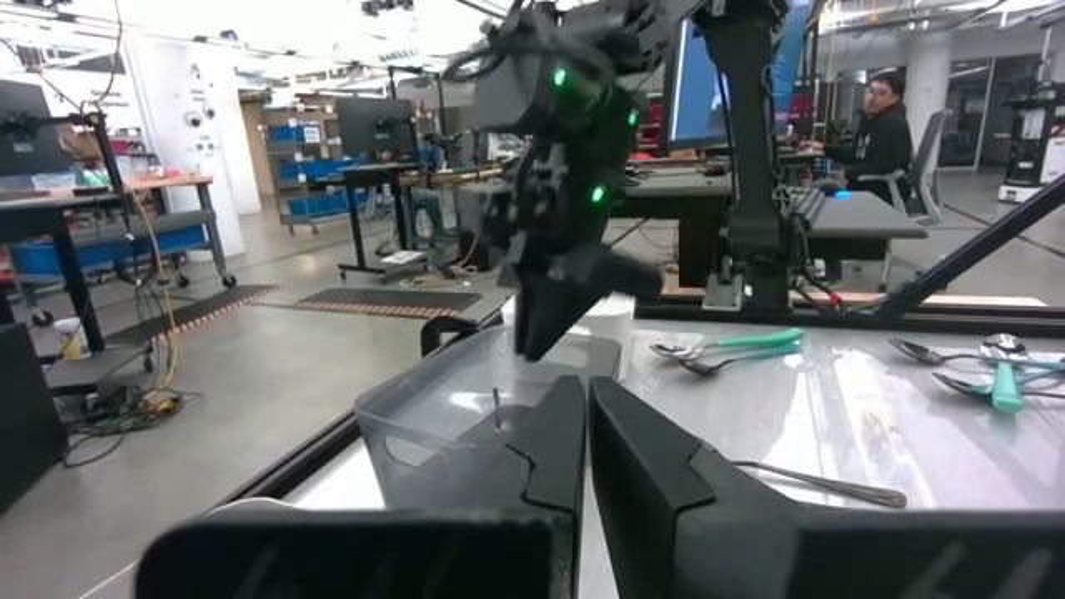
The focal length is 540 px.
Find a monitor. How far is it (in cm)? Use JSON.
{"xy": [375, 117], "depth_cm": 431.1}
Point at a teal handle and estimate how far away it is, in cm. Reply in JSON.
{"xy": [1004, 390], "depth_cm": 48.0}
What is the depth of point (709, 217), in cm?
106.1
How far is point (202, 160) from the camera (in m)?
5.460
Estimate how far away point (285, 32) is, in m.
5.562
